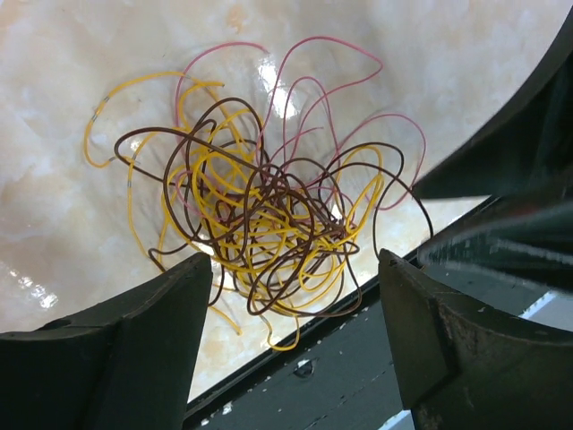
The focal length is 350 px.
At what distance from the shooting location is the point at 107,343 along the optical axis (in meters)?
0.07

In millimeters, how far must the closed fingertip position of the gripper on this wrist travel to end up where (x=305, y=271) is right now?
111

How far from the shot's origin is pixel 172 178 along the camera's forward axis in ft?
0.70

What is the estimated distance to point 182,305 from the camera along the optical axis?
0.11m

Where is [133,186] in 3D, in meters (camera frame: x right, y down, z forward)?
(-0.093, -0.017, 0.207)

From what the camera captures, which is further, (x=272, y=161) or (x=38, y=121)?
(x=272, y=161)

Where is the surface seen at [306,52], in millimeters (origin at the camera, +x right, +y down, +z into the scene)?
(10, -105, 224)

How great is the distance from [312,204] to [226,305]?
0.09 metres

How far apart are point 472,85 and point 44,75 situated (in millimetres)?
290

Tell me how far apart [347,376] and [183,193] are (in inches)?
7.91

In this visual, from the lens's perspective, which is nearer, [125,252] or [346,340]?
[125,252]

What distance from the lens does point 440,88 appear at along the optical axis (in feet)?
0.87

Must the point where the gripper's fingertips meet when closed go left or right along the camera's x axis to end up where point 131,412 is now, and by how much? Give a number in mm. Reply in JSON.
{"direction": "left", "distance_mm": 37}

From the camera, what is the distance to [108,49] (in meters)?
0.19

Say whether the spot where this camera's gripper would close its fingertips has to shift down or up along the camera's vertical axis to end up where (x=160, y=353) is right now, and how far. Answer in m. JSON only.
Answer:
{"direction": "down", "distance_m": 0.018}

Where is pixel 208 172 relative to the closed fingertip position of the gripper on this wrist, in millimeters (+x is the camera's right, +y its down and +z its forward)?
(-53, -46, 71)

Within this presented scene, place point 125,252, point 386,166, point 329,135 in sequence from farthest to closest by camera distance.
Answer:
1. point 386,166
2. point 329,135
3. point 125,252

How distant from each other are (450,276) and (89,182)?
288 mm

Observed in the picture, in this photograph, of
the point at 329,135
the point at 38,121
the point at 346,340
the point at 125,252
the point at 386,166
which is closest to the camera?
the point at 38,121

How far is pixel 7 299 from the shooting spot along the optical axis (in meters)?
0.20

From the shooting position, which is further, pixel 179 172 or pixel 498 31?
pixel 498 31

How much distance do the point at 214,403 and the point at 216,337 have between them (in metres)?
0.06

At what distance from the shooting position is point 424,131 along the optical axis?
0.27m

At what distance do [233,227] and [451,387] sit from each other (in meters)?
0.17

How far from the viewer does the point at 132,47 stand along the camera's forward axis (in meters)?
0.19

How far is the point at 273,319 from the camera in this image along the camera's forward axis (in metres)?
0.26

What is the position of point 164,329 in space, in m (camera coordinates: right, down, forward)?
(-0.035, 0.032, 0.097)
